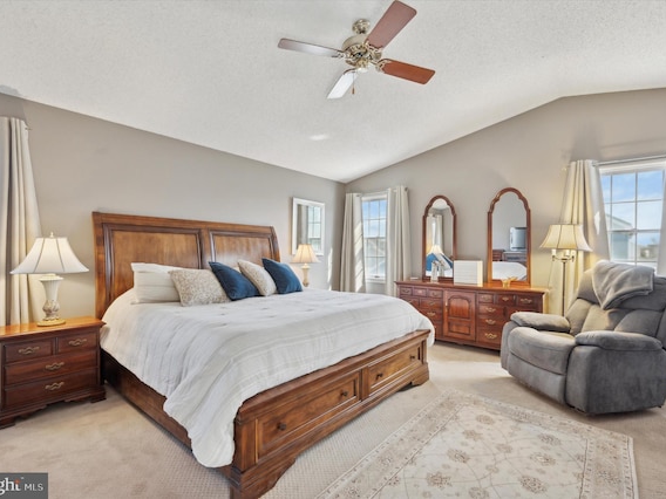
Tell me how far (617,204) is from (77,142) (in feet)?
18.5

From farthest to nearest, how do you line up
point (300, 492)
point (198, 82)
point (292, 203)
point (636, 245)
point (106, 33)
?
point (292, 203), point (636, 245), point (198, 82), point (106, 33), point (300, 492)

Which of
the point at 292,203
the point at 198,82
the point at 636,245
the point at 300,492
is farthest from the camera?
the point at 292,203

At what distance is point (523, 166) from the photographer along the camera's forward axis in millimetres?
4307

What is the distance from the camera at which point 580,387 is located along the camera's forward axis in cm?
248

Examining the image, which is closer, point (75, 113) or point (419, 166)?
point (75, 113)

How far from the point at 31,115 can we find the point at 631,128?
5835mm

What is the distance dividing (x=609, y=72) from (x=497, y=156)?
4.66 ft

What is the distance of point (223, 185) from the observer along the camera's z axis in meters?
4.35

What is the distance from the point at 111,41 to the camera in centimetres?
242

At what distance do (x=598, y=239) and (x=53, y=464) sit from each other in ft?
16.7

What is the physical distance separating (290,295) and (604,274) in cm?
295

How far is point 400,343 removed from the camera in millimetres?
2876

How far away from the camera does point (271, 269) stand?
12.6ft

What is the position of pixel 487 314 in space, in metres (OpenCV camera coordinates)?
(1.87, 0.79, 4.09)

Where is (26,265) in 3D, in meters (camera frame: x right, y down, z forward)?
(-2.28, 0.12, 2.61)

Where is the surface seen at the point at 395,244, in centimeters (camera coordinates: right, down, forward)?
(99, -8, 531)

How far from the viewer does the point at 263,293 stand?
3.50m

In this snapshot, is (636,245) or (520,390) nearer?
(520,390)

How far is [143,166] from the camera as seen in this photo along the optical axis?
3638 millimetres

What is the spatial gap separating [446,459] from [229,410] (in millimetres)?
1312

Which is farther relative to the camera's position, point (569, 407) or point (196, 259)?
point (196, 259)

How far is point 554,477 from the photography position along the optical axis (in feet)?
6.06
